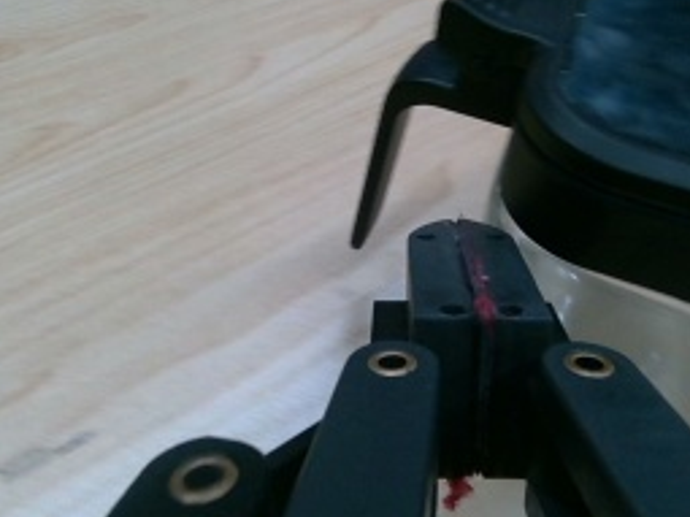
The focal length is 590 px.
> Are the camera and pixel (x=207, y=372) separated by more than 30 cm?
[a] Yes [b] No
b
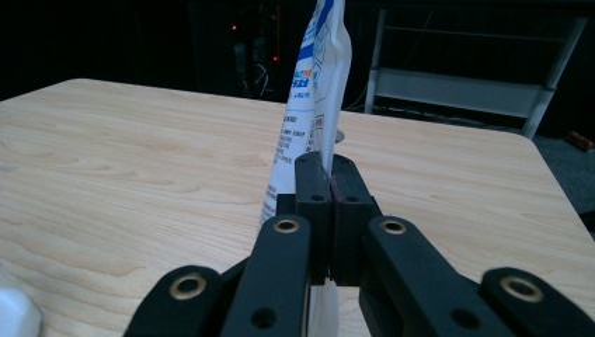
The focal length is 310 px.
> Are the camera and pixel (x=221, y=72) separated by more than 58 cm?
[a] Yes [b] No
a
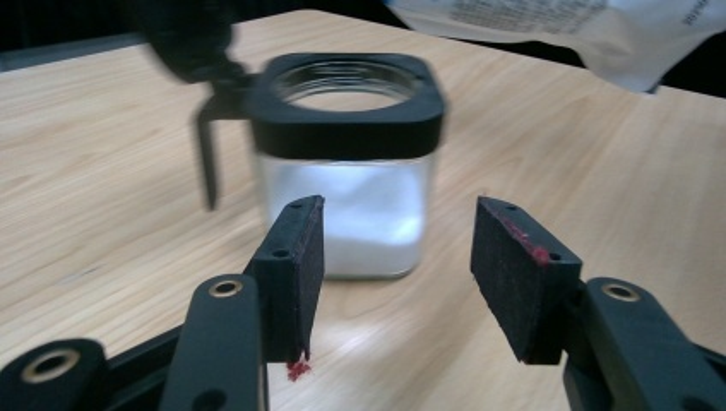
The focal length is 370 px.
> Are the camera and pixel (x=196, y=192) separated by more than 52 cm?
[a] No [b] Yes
a
